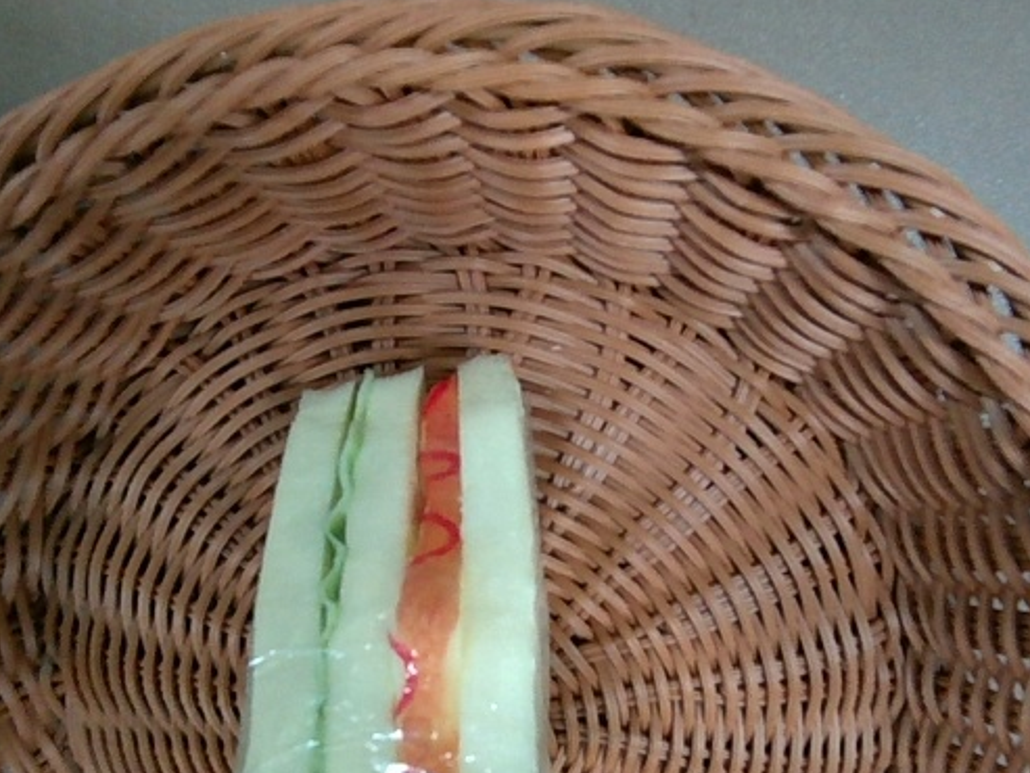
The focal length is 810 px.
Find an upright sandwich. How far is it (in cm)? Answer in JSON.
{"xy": [393, 673], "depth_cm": 12.7}
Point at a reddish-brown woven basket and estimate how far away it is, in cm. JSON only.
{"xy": [828, 506], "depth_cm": 17.5}
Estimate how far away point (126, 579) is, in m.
0.195
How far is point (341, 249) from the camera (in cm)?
16.6
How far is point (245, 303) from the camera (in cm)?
17.3
